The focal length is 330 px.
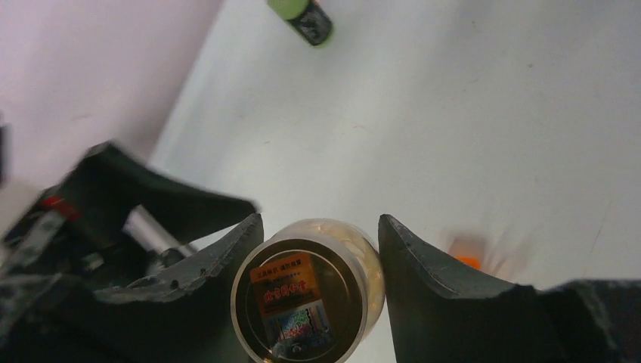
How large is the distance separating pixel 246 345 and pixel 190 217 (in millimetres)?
185

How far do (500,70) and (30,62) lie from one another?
645mm

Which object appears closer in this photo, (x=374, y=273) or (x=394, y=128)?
(x=374, y=273)

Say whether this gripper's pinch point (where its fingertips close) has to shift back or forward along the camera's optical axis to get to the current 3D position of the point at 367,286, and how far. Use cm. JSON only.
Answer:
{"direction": "back", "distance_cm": 5.3}

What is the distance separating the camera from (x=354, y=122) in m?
0.449

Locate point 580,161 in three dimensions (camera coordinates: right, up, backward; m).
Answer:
(0.263, 0.022, -0.329)

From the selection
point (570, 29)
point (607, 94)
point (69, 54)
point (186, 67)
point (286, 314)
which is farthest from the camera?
point (186, 67)

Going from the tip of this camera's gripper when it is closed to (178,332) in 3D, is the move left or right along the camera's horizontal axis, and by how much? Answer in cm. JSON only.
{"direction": "left", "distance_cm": 2.6}

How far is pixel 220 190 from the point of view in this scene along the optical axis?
0.546 m

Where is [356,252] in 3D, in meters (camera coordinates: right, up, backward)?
(0.011, -0.022, -0.104)

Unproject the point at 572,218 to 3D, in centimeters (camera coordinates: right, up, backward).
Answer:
(25.4, -3.6, -32.7)

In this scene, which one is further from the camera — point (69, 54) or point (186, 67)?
point (186, 67)

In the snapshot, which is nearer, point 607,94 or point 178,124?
point 607,94

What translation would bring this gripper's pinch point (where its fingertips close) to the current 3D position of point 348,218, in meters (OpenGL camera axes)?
(0.035, -0.031, -0.287)

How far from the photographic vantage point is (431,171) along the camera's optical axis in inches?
15.55

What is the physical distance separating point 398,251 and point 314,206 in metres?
0.356

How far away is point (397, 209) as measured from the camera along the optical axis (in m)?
0.409

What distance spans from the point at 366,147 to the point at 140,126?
1.564ft

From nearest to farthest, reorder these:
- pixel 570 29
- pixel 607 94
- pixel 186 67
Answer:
pixel 607 94
pixel 570 29
pixel 186 67

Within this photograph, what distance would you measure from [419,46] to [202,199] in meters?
0.335

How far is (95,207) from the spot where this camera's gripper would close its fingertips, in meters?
0.161

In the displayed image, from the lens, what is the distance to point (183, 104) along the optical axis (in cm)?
61.3

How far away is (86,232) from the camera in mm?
202

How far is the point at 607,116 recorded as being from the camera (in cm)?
32.4

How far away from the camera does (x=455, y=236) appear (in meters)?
0.374

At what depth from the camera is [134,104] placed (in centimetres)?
61.5

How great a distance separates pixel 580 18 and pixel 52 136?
761 millimetres
